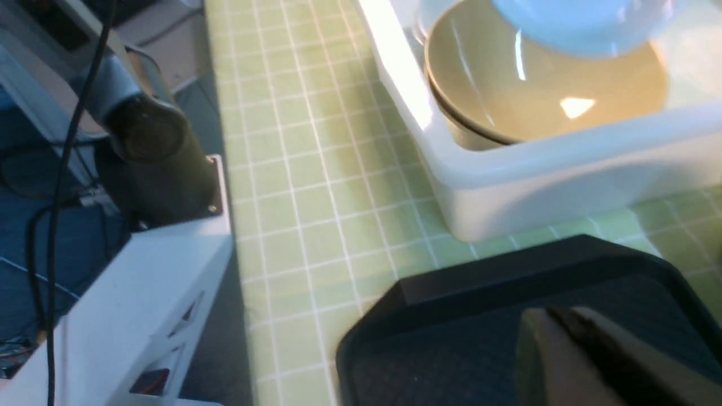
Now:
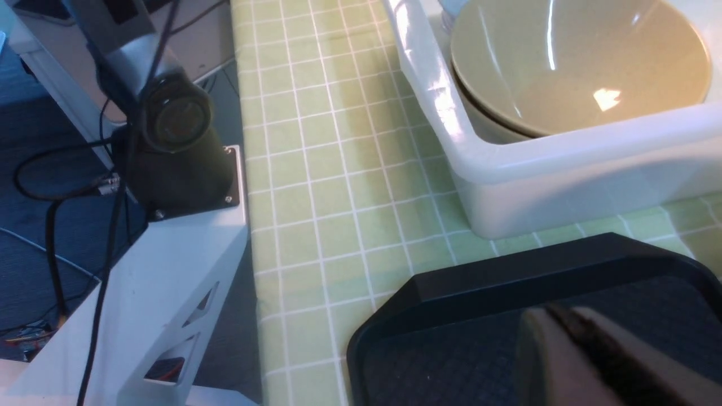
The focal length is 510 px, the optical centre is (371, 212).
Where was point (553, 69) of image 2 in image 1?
[522, 79]
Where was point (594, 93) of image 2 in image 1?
[561, 102]
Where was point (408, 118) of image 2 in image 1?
[386, 126]
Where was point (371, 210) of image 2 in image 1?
[353, 217]
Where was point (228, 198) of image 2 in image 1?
[211, 208]
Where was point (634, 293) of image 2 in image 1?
[606, 290]
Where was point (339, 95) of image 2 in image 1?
[318, 105]
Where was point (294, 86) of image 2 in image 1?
[272, 96]
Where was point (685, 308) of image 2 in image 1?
[653, 302]
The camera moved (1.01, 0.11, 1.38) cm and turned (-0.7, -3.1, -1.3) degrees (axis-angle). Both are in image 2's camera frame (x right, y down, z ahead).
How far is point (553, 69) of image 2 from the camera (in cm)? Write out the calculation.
Match in image 1: (522, 79)
Lens distortion: small
Without the rotation = (522, 79) rotated by (0.7, 3.1, 1.3) degrees = (556, 74)
Disparity in y = 74 - 69 = 5 px, too small to triangulate
Depth by eye ~ 55.3 cm
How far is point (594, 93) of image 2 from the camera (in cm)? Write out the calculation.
Match in image 1: (561, 102)
Lens distortion: small
Without the rotation = (561, 102) rotated by (0.7, 3.1, 1.3) degrees = (596, 98)
Disparity in y = 98 - 93 = 5 px, too small to triangulate
Depth by eye ~ 53.4 cm
